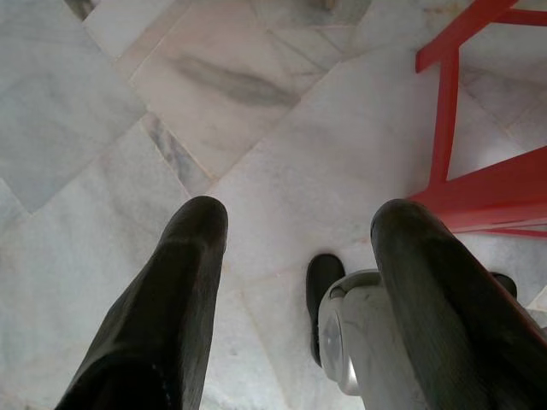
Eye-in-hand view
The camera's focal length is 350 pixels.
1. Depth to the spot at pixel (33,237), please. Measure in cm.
Its depth is about 67.4 centimeters.
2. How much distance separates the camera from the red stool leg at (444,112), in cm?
I'd estimate 50.5 centimeters.
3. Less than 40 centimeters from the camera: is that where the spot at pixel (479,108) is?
no
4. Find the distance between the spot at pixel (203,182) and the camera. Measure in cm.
Its depth is about 64.9 centimeters.
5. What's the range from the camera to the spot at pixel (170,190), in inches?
I'd estimate 25.8 inches.
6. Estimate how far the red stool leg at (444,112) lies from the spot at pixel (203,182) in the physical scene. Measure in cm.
It's about 41.8 centimeters.
